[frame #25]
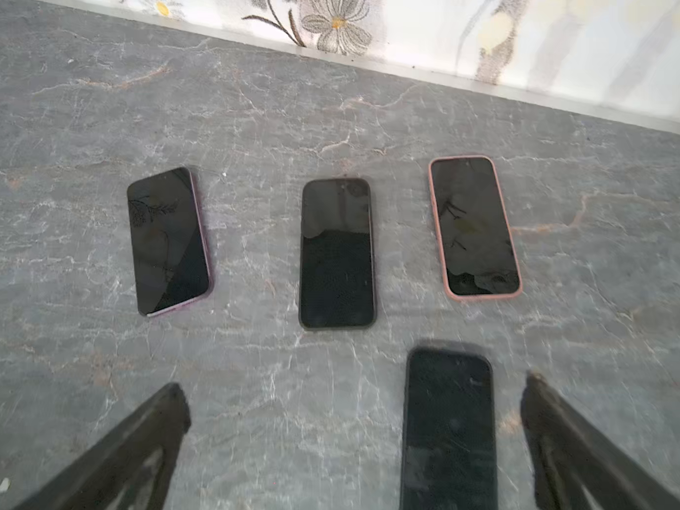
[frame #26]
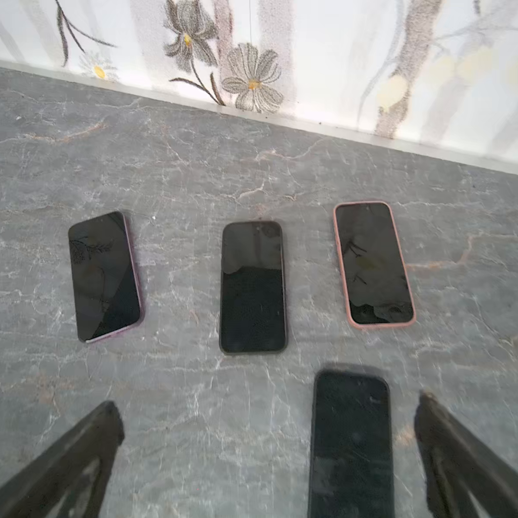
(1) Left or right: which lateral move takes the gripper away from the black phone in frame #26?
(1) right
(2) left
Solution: 2
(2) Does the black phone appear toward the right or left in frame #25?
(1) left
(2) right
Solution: 2
